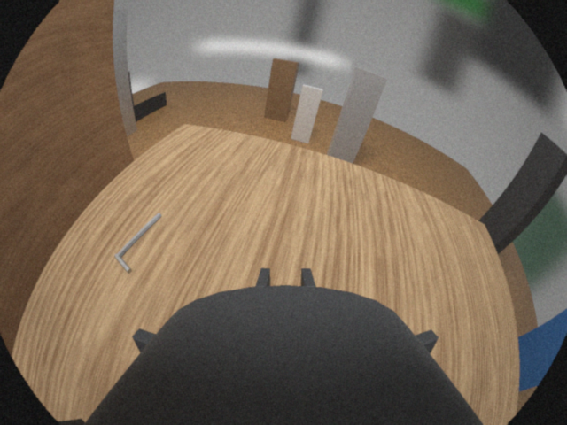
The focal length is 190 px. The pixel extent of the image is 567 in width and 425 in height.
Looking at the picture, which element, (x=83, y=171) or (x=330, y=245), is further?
(x=83, y=171)

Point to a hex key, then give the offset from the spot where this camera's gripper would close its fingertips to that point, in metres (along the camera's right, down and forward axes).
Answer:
[133,241], offset (-0.165, -0.013, 0.044)

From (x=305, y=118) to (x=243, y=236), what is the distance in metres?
1.873

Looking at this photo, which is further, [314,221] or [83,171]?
[83,171]

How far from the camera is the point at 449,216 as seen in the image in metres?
0.309

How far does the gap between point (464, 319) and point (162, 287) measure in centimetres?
38.4

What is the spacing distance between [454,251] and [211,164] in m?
0.441

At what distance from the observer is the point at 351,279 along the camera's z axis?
7.36 inches

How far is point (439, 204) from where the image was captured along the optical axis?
331 mm

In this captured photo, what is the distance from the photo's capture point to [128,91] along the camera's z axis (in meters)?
1.341

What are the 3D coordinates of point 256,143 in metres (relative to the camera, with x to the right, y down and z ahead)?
(-0.050, -0.127, 0.337)

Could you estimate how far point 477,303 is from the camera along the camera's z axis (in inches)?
6.79

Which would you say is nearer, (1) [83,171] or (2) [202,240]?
(2) [202,240]

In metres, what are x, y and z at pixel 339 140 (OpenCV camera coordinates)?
(0.500, -0.642, 1.573)

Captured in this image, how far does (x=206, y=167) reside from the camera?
0.269 meters

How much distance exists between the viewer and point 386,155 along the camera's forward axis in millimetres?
2260

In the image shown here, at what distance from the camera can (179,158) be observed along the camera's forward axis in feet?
0.907

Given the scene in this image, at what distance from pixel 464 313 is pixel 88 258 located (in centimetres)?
50.3
